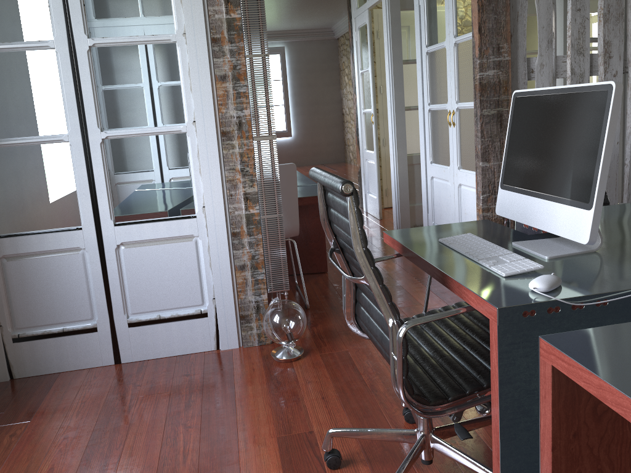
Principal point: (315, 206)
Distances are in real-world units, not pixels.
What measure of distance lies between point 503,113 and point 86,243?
2.21 metres

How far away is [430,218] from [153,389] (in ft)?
8.64

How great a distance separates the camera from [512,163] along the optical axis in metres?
1.78

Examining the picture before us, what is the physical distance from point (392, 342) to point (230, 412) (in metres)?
1.13

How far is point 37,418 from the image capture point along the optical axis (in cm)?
233

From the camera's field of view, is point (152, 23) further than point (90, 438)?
Yes

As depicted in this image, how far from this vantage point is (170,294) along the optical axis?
280 centimetres

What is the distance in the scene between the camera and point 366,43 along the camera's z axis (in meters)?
5.74

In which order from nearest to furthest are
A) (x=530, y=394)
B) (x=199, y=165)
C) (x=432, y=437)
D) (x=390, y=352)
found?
(x=530, y=394) → (x=390, y=352) → (x=432, y=437) → (x=199, y=165)

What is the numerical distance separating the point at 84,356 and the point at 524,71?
2.70 meters

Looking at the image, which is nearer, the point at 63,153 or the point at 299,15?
the point at 63,153

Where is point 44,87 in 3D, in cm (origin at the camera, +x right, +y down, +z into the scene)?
(-127, -56, 255)

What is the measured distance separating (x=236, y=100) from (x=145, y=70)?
45 centimetres

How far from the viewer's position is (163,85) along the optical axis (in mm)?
2643

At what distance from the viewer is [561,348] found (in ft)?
3.30

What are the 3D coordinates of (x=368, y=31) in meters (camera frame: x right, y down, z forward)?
(0.54, -1.78, 5.58)

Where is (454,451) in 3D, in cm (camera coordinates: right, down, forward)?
(42, 74, 165)

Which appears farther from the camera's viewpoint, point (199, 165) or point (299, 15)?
point (299, 15)

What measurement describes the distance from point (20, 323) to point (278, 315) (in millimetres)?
1281

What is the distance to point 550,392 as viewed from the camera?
1046 millimetres

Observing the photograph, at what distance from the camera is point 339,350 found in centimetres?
276

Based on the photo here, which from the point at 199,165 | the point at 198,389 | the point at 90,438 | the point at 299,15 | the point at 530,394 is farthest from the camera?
the point at 299,15

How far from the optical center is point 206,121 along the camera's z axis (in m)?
2.68
